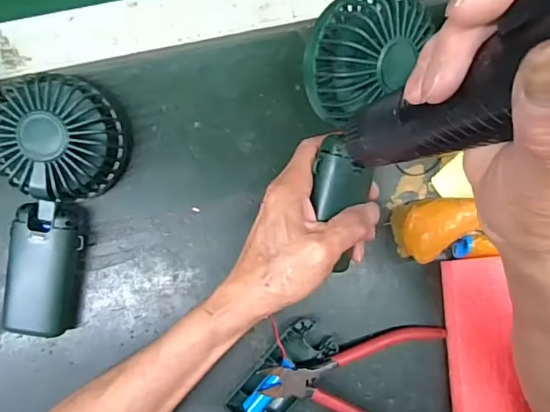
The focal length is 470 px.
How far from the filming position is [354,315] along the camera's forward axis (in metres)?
0.370

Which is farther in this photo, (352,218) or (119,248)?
(119,248)

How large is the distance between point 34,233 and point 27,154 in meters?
0.055

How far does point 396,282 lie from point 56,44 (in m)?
0.318

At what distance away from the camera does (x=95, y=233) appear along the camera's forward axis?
373mm

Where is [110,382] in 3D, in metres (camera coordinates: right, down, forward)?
(-0.112, 0.121, 0.314)

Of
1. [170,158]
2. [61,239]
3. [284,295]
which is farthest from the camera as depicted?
[170,158]

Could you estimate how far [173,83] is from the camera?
37.3 centimetres

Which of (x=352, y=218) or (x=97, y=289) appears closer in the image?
(x=352, y=218)

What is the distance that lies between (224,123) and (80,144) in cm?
10.6

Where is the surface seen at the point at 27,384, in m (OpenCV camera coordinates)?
(-0.194, 0.141, 0.361)

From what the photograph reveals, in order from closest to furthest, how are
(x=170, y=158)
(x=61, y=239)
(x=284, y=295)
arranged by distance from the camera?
(x=284, y=295) → (x=61, y=239) → (x=170, y=158)

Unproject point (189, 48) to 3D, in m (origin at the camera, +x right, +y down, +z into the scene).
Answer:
(-0.063, -0.116, 0.372)

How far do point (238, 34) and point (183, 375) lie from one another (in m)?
0.255

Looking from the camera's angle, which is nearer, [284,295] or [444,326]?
[284,295]

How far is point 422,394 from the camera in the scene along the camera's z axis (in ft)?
1.223

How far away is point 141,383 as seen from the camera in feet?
1.014

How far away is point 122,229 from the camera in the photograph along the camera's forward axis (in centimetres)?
37.2

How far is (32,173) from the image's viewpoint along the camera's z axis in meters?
0.328

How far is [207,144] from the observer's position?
1.233 ft

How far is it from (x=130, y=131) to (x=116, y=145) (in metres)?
0.025

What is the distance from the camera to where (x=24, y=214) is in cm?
34.1

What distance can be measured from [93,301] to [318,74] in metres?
0.239
